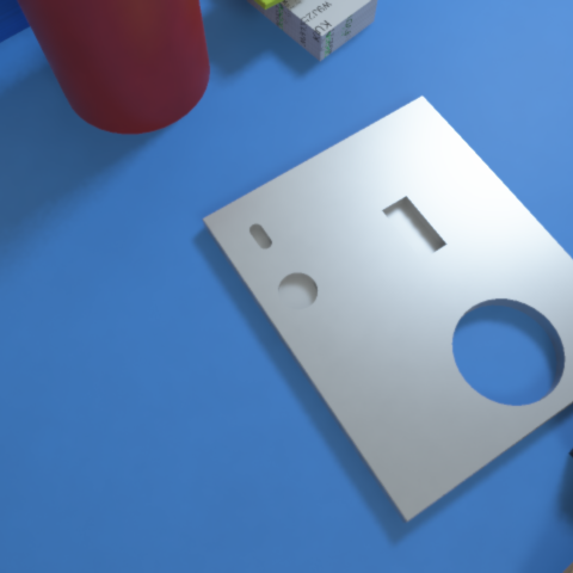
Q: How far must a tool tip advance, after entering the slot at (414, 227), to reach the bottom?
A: Roughly 0.006 m.
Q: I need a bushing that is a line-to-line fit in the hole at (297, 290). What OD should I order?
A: Roughly 0.020 m.
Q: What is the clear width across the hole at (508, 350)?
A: Roughly 0.053 m.
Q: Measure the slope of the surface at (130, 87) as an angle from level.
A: Roughly 90 degrees.
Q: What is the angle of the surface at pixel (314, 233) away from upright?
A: Roughly 90 degrees.
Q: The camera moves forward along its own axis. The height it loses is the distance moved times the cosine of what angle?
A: Roughly 22 degrees.
